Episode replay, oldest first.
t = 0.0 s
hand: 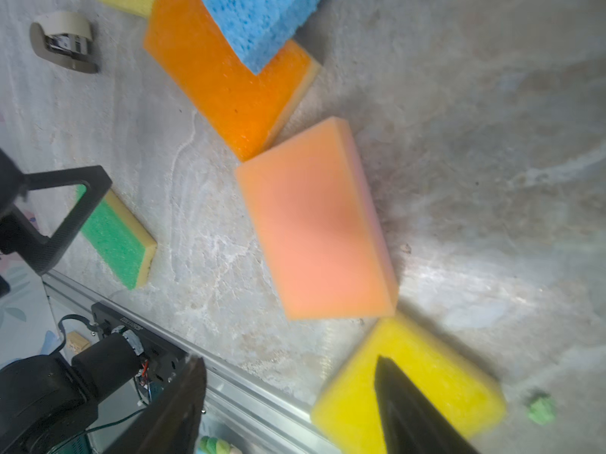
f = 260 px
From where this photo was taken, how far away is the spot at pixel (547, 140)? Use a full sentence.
From the lens, the spot at pixel (547, 140) is about 11.6 cm away.
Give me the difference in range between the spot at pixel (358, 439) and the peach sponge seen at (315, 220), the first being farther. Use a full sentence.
The distance from the camera to the spot at pixel (358, 439) exceeds that to the peach sponge seen at (315, 220) by 4.3 cm.
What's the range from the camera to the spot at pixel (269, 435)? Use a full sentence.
The spot at pixel (269, 435) appears at a camera distance of 26.2 cm.
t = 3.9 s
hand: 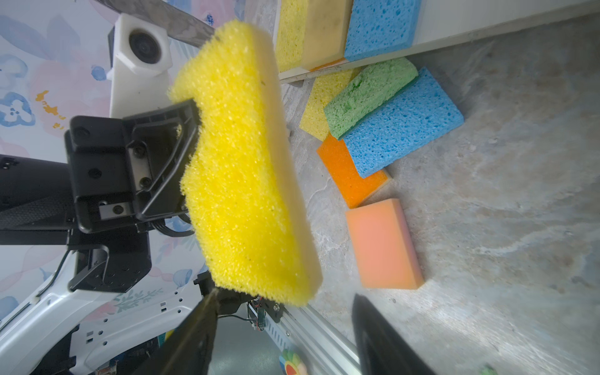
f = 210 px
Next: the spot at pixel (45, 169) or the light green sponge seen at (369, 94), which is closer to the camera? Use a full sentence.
Of the two, the spot at pixel (45, 169) and the light green sponge seen at (369, 94), the one nearest the camera is the spot at pixel (45, 169).
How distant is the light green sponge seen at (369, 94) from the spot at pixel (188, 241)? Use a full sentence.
The distance separating the spot at pixel (188, 241) and the light green sponge seen at (369, 94) is roughly 68.9 cm.
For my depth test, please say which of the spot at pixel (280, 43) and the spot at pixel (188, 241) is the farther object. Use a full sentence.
Comparing the spot at pixel (188, 241) and the spot at pixel (280, 43), the more distant object is the spot at pixel (188, 241).
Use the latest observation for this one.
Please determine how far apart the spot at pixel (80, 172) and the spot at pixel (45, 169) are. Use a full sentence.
The distance separating the spot at pixel (80, 172) and the spot at pixel (45, 169) is roughly 7.5 cm.
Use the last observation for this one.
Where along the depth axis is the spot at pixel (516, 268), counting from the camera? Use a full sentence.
The estimated depth of the spot at pixel (516, 268) from the camera is 20.0 cm.
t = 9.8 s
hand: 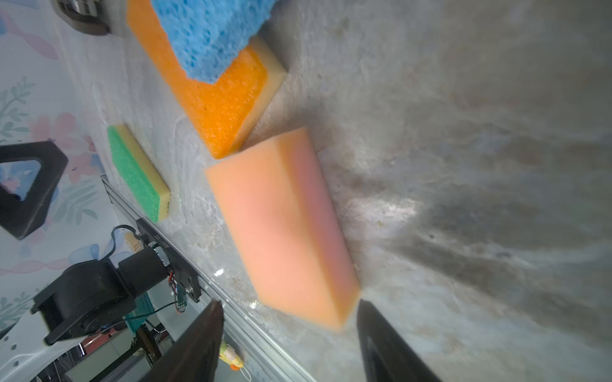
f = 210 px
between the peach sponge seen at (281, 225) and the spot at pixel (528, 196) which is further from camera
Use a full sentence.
As for the peach sponge seen at (281, 225) and the spot at pixel (528, 196), the farther away is the peach sponge seen at (281, 225).
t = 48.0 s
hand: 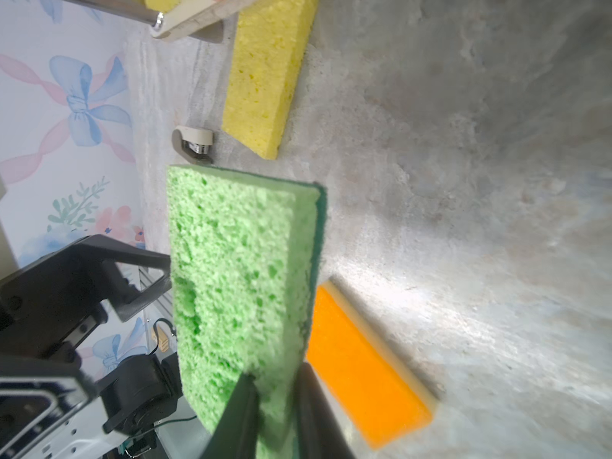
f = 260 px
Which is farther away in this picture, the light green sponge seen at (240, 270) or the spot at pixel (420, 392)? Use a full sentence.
Comparing how far the light green sponge seen at (240, 270) and the spot at pixel (420, 392) are from the camera, the farther is the spot at pixel (420, 392).
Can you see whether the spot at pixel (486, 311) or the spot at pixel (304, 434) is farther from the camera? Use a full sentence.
Comparing the spot at pixel (486, 311) with the spot at pixel (304, 434), the object at greater depth is the spot at pixel (486, 311).
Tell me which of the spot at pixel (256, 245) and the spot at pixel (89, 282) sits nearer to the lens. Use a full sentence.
Depth-wise, of the spot at pixel (256, 245) and the spot at pixel (89, 282), the nearer is the spot at pixel (256, 245).
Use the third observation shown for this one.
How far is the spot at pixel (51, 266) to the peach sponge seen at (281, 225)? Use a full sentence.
As the crow flies, the spot at pixel (51, 266) to the peach sponge seen at (281, 225) is 71.6 cm.
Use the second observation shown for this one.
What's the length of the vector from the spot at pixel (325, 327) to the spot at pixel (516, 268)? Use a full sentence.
As the crow flies, the spot at pixel (325, 327) to the spot at pixel (516, 268) is 27.6 cm.
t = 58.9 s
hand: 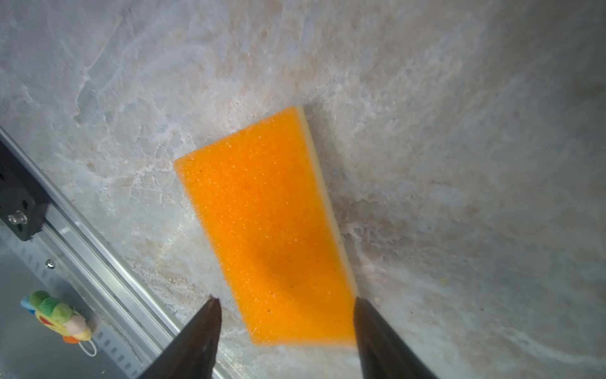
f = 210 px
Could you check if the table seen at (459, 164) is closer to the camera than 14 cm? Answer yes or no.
yes
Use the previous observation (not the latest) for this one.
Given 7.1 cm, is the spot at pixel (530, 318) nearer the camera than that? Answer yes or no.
no
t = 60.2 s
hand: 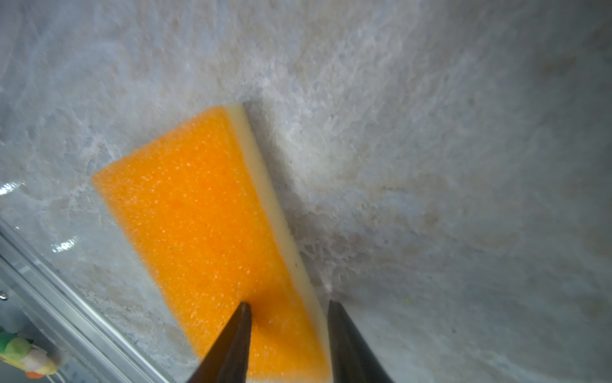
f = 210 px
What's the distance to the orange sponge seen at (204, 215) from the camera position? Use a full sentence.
The orange sponge seen at (204, 215) appears at a camera distance of 8.4 cm.
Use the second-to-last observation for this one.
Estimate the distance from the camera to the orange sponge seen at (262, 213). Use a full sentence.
By my estimate, the orange sponge seen at (262, 213) is 10.5 cm from the camera.
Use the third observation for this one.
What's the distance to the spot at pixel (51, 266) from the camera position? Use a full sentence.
The depth at the spot at pixel (51, 266) is 51.7 cm.
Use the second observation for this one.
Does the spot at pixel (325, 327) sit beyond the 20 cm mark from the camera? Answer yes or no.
yes
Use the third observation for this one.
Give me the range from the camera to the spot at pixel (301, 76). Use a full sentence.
The range from the camera to the spot at pixel (301, 76) is 10.8 cm.
